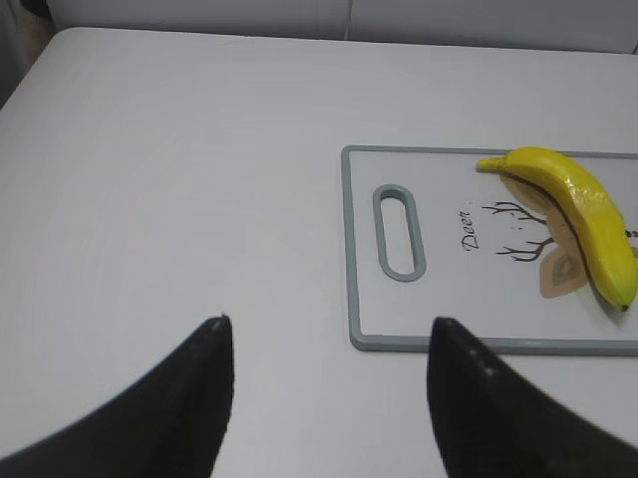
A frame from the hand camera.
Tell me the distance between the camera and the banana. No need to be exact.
42 centimeters from the camera.

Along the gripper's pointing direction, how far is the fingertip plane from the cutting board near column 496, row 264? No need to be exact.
28 centimeters forward.

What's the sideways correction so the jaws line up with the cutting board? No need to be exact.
15 centimeters right, roughly.

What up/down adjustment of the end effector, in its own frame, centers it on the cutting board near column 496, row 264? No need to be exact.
Move the gripper 11 centimeters down.

